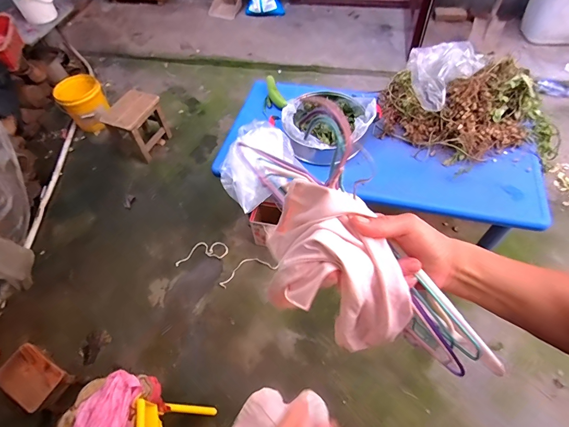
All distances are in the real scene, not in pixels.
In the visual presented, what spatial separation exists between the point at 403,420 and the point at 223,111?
69.98 inches

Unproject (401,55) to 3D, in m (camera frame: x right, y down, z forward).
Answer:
(0.714, -0.966, 2.041)

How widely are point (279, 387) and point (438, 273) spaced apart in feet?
3.445

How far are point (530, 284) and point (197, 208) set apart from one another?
1608 millimetres

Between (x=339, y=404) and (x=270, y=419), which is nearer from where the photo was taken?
(x=270, y=419)

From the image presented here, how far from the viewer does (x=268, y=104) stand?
1.401 m

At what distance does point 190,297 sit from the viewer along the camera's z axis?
1.432 meters

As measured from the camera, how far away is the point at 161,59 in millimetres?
2268

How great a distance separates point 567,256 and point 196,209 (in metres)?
1.720

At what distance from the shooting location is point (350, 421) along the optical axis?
3.726ft

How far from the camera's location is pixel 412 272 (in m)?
0.338

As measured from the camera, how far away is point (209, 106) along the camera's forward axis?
2.049m

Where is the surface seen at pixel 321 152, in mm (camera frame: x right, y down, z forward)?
(129, -215, 1175)

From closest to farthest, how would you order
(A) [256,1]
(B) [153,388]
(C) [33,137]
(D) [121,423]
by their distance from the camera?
(D) [121,423]
(B) [153,388]
(C) [33,137]
(A) [256,1]

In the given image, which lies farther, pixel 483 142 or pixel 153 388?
pixel 483 142

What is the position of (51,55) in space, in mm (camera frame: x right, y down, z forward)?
(-1398, -947, 2007)

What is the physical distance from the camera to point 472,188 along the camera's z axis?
3.630 feet

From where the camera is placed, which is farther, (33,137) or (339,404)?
(33,137)

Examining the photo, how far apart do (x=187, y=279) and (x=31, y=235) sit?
0.792 meters

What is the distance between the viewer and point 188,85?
222.6 centimetres

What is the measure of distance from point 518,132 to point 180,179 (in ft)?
5.011

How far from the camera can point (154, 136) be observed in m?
1.909

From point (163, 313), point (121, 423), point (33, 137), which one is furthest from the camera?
point (33, 137)
